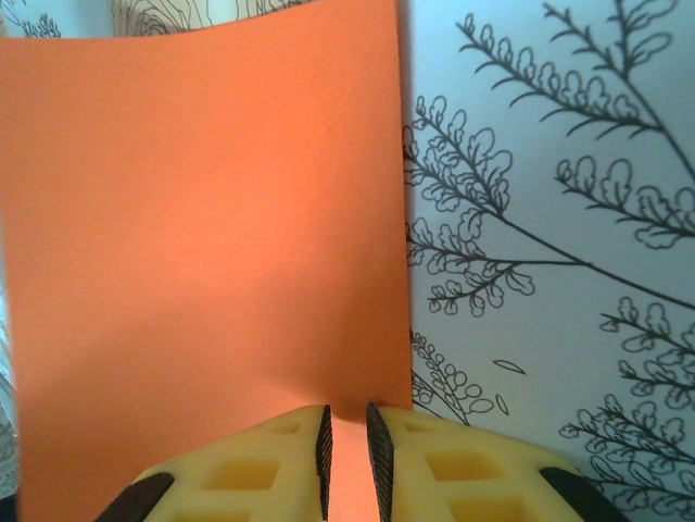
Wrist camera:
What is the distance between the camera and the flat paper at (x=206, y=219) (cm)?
9.1 cm.

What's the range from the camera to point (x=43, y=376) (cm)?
13.7 cm.

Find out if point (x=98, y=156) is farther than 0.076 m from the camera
Yes.

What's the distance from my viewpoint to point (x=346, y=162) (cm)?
7.0 cm.

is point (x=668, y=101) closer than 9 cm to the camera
Yes.

